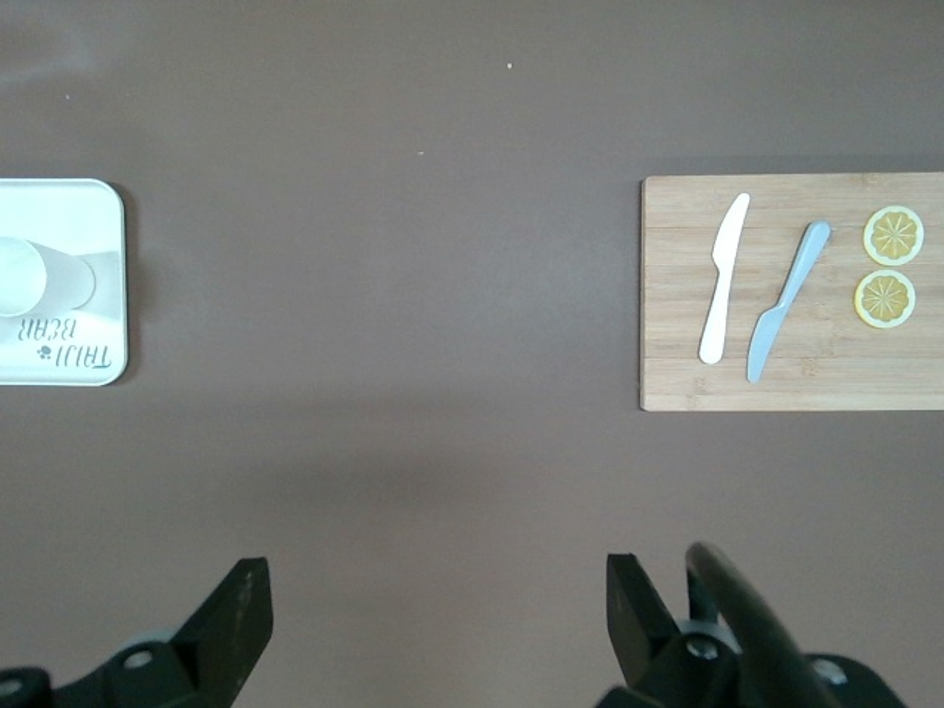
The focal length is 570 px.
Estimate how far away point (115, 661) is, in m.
0.10
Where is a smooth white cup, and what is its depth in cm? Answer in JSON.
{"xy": [44, 279], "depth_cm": 54.8}
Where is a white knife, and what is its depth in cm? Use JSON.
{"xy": [729, 235], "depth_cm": 57.0}
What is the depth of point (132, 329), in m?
0.62
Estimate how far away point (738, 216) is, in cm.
56.8
